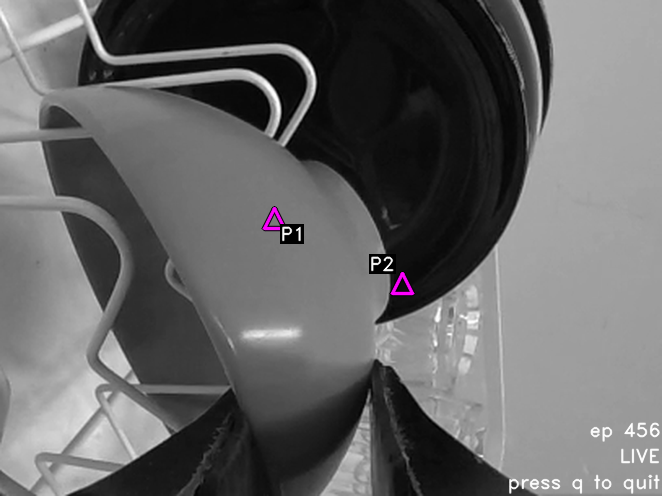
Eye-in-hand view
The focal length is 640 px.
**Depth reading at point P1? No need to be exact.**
0.12 metres

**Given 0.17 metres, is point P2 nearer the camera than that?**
no

